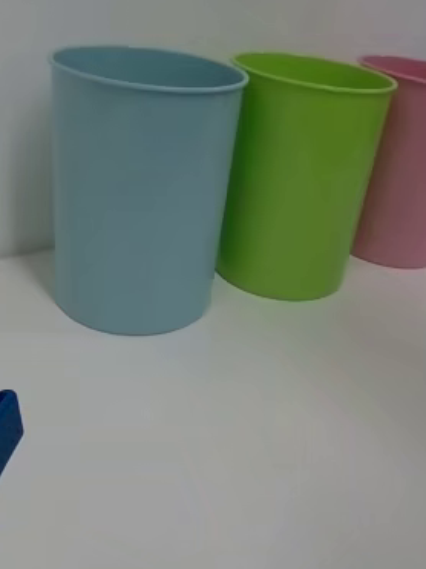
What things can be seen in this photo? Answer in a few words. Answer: Three bins and part of a dark blue object.
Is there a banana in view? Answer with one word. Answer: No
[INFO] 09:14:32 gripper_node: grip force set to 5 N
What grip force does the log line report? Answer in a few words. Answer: 5 N
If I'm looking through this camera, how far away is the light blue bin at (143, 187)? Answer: 44.9cm
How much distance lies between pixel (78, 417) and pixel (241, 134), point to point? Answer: 27.5cm
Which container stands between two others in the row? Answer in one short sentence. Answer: The green bin is between the blue bin and the pink bin.
